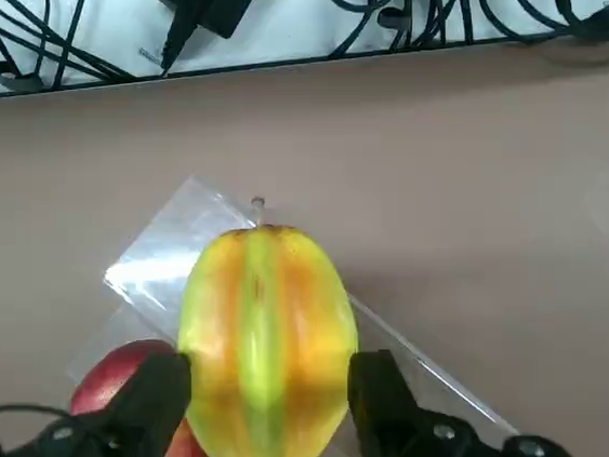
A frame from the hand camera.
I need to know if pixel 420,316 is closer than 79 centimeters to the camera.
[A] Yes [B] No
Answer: [A] Yes
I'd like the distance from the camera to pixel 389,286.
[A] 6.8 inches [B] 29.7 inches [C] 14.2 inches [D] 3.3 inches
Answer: [C] 14.2 inches
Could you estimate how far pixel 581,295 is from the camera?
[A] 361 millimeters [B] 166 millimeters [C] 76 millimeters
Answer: [A] 361 millimeters
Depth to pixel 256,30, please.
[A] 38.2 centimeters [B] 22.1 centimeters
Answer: [A] 38.2 centimeters
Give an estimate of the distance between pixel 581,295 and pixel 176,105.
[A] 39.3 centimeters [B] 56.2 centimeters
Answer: [A] 39.3 centimeters
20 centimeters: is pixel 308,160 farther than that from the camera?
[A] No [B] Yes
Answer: [B] Yes
